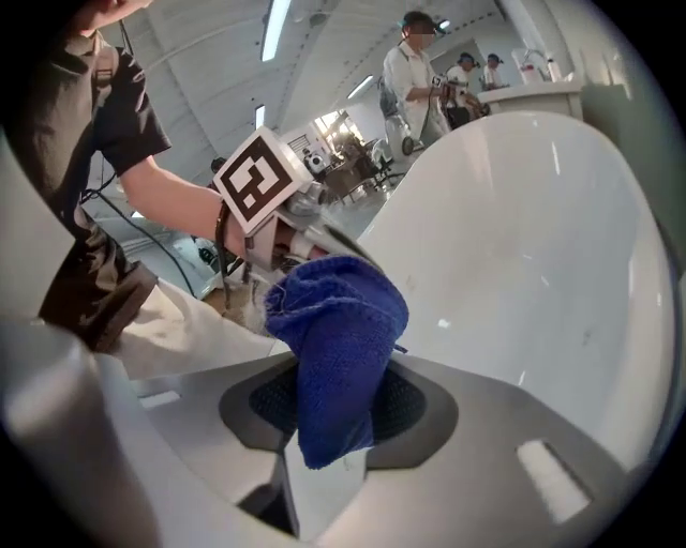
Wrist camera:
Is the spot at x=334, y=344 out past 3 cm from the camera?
Yep
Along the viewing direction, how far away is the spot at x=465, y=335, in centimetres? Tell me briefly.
The camera is 49.0 cm from the spot at x=465, y=335.
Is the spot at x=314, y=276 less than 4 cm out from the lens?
Nope
